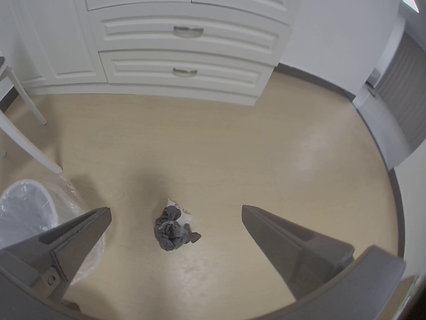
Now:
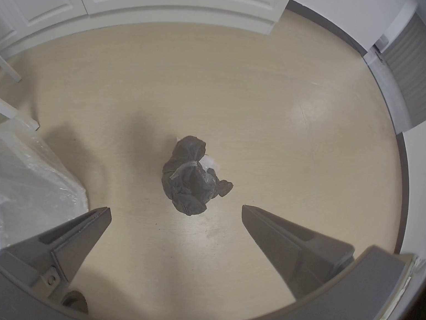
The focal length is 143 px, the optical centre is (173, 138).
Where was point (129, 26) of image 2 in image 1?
[140, 98]
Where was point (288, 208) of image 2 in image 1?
[253, 255]
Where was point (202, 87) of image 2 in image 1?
[191, 160]
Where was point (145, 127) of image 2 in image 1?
[146, 188]
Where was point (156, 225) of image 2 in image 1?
[147, 260]
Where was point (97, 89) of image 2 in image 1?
[112, 152]
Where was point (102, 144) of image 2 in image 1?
[113, 197]
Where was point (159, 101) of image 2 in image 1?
[158, 169]
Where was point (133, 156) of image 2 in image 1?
[135, 208]
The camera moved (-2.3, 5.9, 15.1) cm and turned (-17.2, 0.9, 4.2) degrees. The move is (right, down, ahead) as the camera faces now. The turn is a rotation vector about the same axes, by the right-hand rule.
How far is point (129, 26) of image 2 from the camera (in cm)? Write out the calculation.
Match in image 1: (140, 98)
Lens distortion: too large to triangulate
Depth ≈ 50.2 cm
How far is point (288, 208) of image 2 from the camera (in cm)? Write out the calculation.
Match in image 1: (253, 255)
Lens distortion: too large to triangulate
Depth ≈ 28.4 cm
